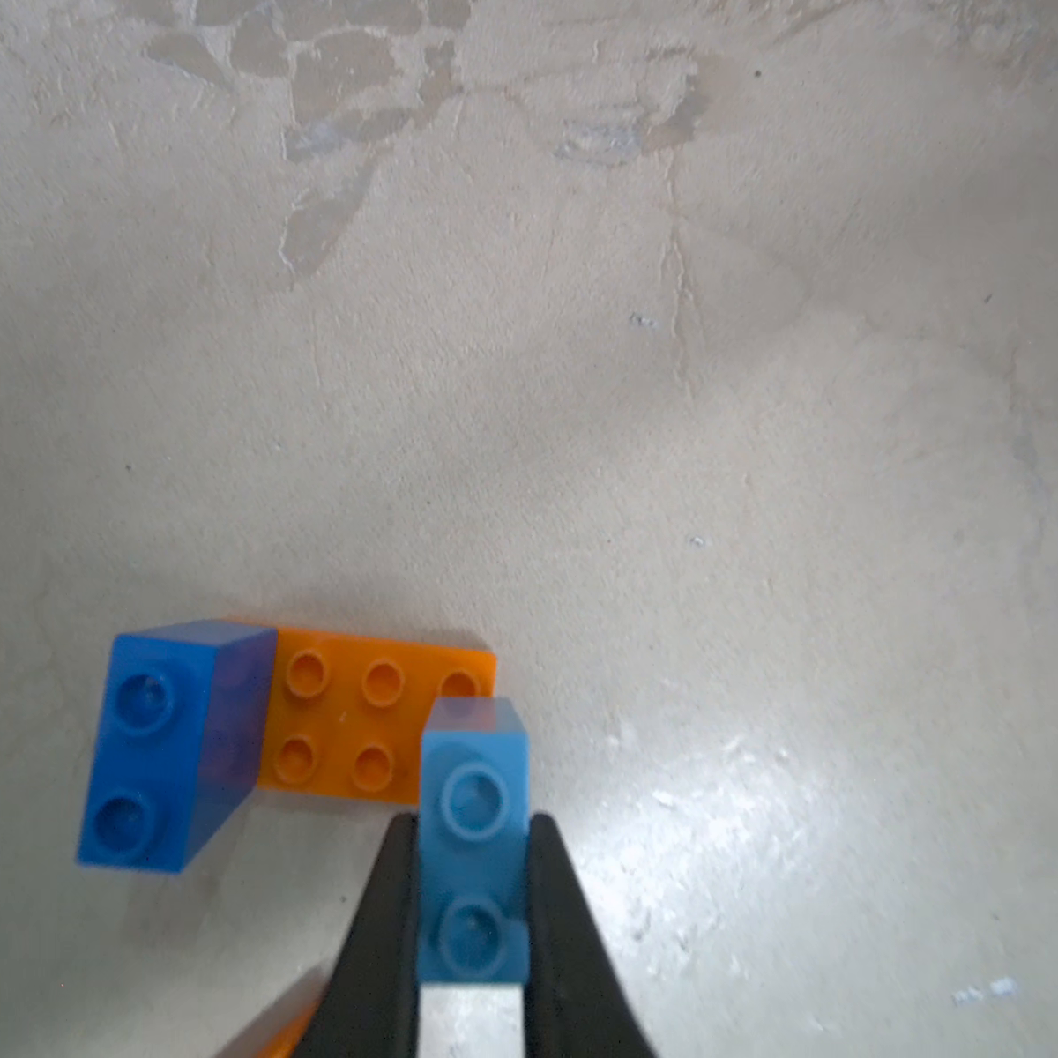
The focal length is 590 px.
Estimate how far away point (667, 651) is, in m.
0.138
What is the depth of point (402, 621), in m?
0.135
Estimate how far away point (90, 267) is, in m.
0.143
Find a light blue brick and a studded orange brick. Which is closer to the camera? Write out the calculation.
Light blue brick: pixel (476, 773), depth ≈ 8.5 cm
Studded orange brick: pixel (353, 696), depth ≈ 12.4 cm
Comparison: 8.5 < 12.4
Closer: light blue brick
